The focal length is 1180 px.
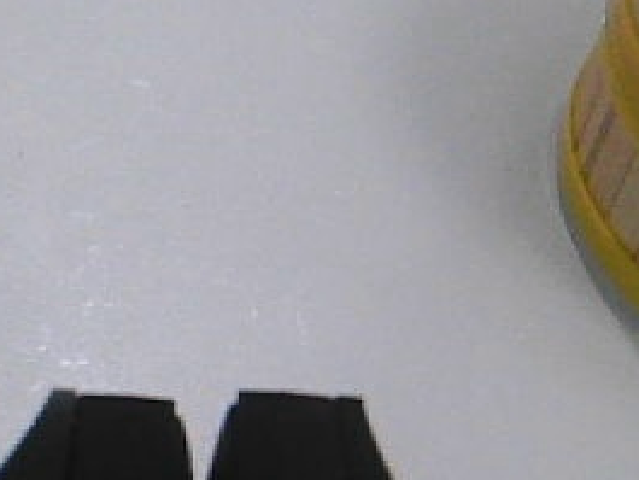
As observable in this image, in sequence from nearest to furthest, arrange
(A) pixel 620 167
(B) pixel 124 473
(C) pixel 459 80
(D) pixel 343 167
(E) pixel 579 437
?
1. (B) pixel 124 473
2. (E) pixel 579 437
3. (A) pixel 620 167
4. (D) pixel 343 167
5. (C) pixel 459 80

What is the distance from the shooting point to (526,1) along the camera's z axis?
1.722 ft

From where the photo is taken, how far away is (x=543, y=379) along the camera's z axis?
1.284 feet

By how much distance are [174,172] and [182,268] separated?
0.046 m

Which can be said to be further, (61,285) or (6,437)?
(61,285)

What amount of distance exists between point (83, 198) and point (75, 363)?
0.230 ft

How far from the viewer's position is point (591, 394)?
390 mm

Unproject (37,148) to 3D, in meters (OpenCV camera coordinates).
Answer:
(-0.104, -0.034, 0.428)

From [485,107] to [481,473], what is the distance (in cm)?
16.5

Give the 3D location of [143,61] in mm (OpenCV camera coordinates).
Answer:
(-70, -72, 467)

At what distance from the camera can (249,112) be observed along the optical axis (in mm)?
457

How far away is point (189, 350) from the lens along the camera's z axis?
0.379 metres

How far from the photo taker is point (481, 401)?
0.383 m

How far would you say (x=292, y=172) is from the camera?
1.439 ft

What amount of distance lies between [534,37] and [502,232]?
0.116m

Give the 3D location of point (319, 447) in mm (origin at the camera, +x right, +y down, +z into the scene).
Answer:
(0, 19, 109)

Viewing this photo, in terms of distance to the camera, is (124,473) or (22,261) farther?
(22,261)

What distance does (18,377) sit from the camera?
0.364 m

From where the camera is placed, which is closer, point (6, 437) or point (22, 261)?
point (6, 437)

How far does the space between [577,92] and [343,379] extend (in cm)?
15.3

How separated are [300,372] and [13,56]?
18.1 cm

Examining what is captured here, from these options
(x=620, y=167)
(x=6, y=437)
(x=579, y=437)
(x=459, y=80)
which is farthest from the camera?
(x=459, y=80)

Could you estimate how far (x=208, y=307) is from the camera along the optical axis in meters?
0.392
